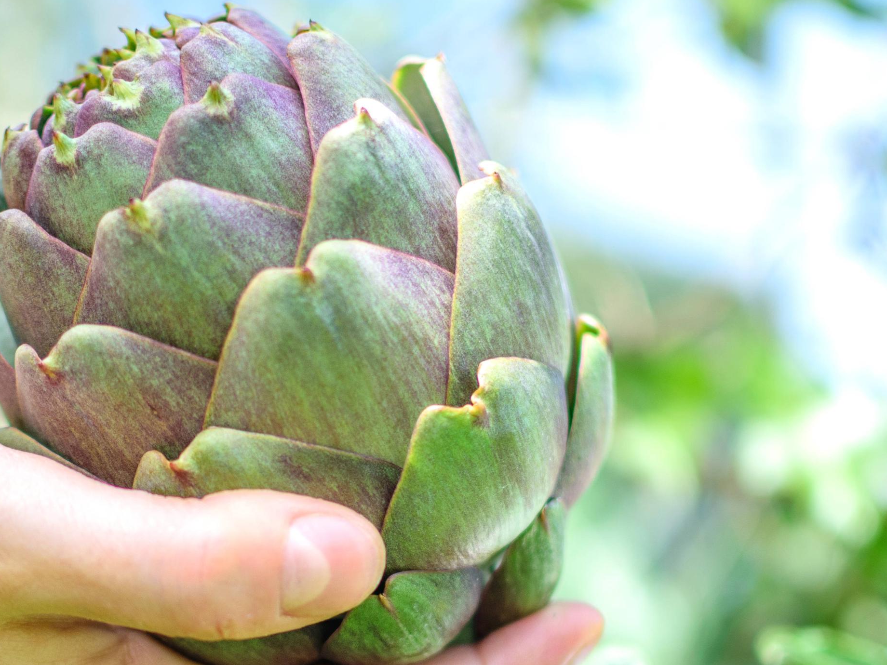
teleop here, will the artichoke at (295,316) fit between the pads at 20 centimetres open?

Yes

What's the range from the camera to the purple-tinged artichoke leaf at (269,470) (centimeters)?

26.8 centimetres

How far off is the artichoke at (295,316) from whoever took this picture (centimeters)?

26.2 centimetres

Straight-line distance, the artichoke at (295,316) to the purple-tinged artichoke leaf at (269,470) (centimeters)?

2.7 centimetres

